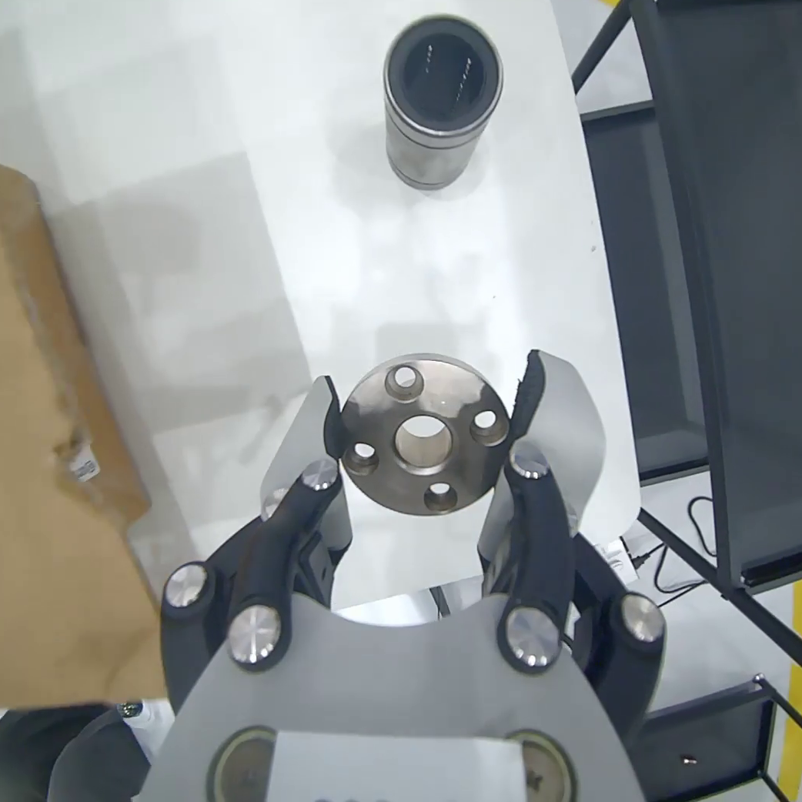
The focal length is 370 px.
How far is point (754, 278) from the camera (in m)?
0.42
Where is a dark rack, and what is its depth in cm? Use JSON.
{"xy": [762, 260], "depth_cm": 41.8}
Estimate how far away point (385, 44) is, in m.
0.21
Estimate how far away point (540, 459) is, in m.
0.08
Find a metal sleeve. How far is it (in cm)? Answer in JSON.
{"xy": [433, 137], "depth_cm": 15.7}
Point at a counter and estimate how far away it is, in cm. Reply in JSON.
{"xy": [392, 282], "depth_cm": 23.4}
